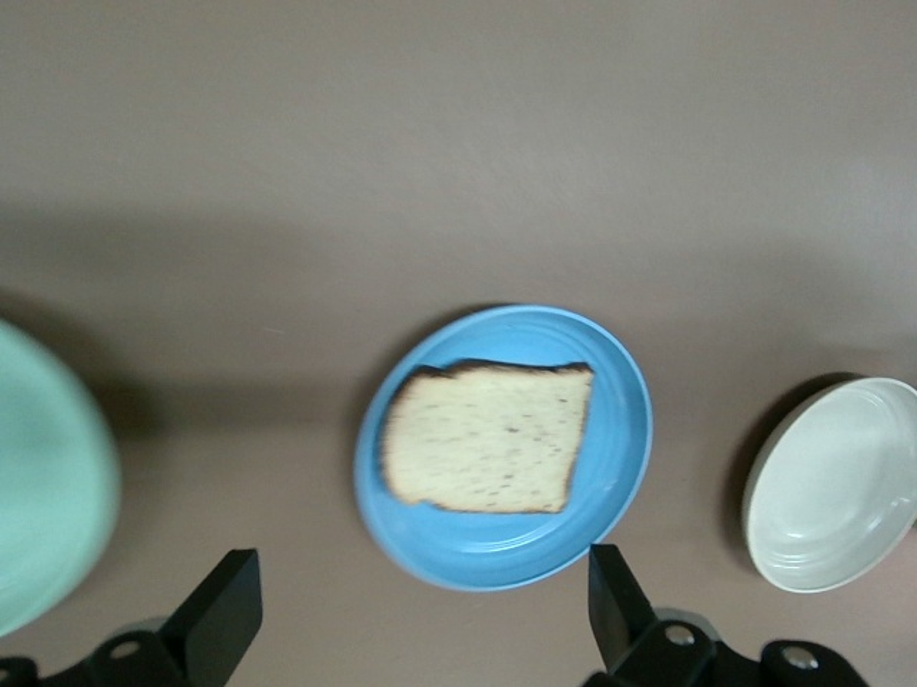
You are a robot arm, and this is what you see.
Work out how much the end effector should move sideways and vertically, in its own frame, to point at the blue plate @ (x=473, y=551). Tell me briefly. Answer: It's 0.017 m to the right and 0.093 m down.
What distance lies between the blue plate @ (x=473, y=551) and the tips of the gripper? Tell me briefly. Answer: About 0.225 m from the blue plate @ (x=473, y=551).
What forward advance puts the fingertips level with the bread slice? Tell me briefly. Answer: Around 0.187 m to go.
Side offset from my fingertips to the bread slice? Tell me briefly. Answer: I'd say 0.022 m to the right.
